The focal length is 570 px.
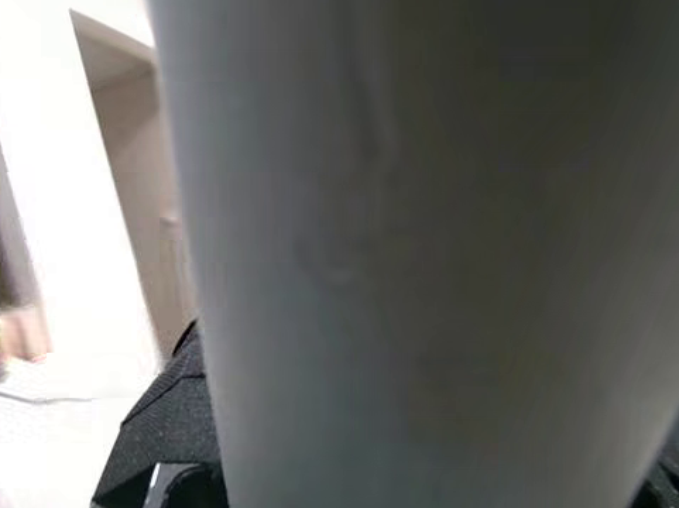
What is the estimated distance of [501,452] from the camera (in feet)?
0.215

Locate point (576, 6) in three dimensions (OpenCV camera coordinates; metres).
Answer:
(0.022, -0.023, 0.052)

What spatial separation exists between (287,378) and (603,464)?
3.9cm

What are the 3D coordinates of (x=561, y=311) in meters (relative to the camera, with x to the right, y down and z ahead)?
(0.022, 0.006, 0.059)

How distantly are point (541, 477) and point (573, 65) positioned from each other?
4.6cm

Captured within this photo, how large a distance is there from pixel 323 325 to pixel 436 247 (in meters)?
0.014

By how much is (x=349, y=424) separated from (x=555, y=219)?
3.1 cm

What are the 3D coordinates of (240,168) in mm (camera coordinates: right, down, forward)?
(-10, -9, 59)

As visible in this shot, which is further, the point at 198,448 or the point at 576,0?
the point at 198,448

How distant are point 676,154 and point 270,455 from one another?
5.5 centimetres

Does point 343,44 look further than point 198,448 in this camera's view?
No

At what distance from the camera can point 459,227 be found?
56 millimetres

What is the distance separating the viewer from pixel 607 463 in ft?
0.229

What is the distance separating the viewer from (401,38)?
0.171 ft

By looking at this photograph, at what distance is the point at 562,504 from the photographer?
7.1cm

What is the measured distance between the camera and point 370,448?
0.214 feet

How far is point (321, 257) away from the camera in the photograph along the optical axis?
5.8cm

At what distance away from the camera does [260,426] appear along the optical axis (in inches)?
2.69

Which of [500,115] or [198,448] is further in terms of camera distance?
[198,448]

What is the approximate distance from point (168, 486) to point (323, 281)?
33mm

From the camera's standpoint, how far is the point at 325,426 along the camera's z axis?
0.214ft
